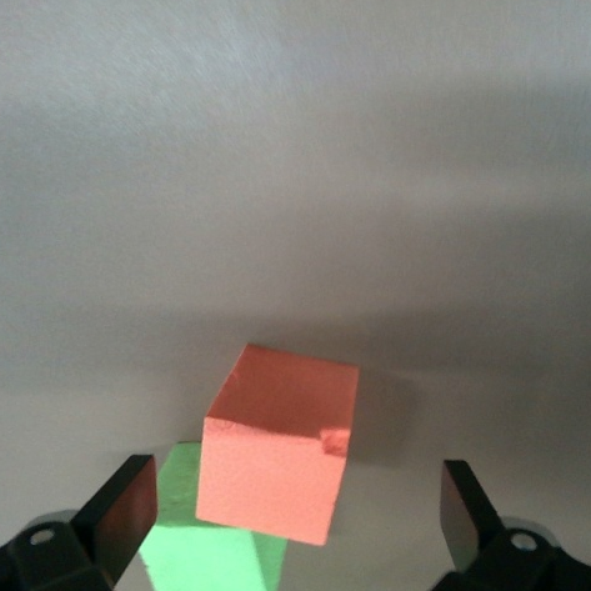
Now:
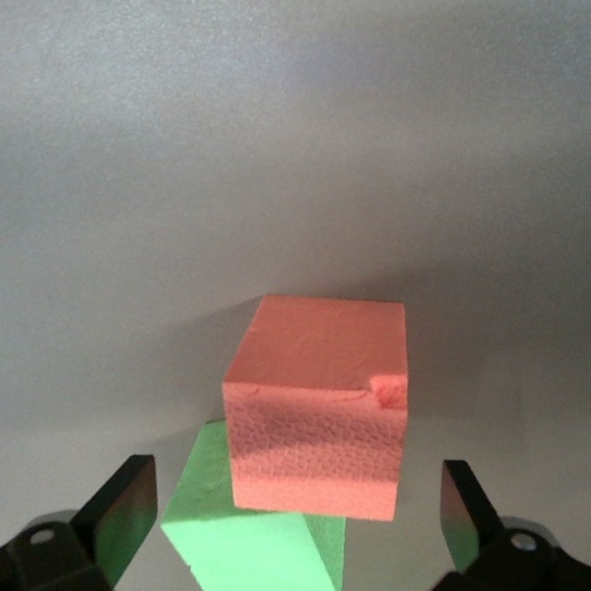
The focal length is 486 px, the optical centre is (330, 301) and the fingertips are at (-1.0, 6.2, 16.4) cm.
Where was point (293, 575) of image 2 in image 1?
[234, 584]
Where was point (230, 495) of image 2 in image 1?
[193, 508]
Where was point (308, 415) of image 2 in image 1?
[267, 451]
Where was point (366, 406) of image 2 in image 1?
[314, 450]
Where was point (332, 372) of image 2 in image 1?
[291, 420]
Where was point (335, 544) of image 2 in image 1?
[274, 561]
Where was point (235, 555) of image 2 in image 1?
[188, 560]
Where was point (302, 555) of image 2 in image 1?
[245, 567]
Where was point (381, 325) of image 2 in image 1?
[337, 384]
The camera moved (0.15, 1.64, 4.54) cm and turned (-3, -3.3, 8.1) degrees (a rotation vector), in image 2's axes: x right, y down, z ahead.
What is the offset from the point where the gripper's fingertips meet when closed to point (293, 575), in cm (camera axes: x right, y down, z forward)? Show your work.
Match in image 1: (234, 584)
Lens distortion: small
Corrected for the turn = (234, 584) rotated by (3, 3.3, -8.1) degrees = (302, 557)
Disparity in y = 557 - 575 = -18 px
Pixels from centre = 557 - 301 = 256 px
Depth = (focal length * move down - pixels from centre * move ahead) / disparity = (486 * 1.64 - 256 * 4.54) / (-18) = (797.04 - 1162.24) / (-18) = -365.2 / (-18) = 20.3 cm
Right of the camera = (x - centre x) * depth / focal length = (293 - 330) * 20.3 / 486 = -1.5 cm
Down from the camera = (y - centre y) * depth / focal length = (575 - 301) * 20.3 / 486 = 11.4 cm
Offset = (right, down, depth) - fingertips = (-1.5, 11.4, 20.3) - (-1.0, 6.2, 16.4) = (-0.5, 5.2, 3.9) cm
Between the fingers? no
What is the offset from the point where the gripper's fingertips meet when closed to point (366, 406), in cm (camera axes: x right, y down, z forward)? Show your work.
Match in image 1: (314, 450)
Lens distortion: small
Corrected for the turn = (314, 450) rotated by (3, 3.3, -8.1) degrees = (361, 422)
Disparity in y = 422 - 406 = 16 px
Pixels from centre = 422 - 301 = 121 px
Depth = (focal length * move down - pixels from centre * move ahead) / disparity = (486 * 1.64 - 121 * 4.54) / 16 = (797.04 - 549.34) / 16 = 247.7 / 16 = 15.5 cm
Right of the camera = (x - centre x) * depth / focal length = (366 - 330) * 15.5 / 486 = 1.1 cm
Down from the camera = (y - centre y) * depth / focal length = (406 - 301) * 15.5 / 486 = 3.3 cm
Offset = (right, down, depth) - fingertips = (1.1, 3.3, 15.5) - (-1.0, 6.2, 16.4) = (2.1, -2.9, -0.9) cm
Between the fingers? no
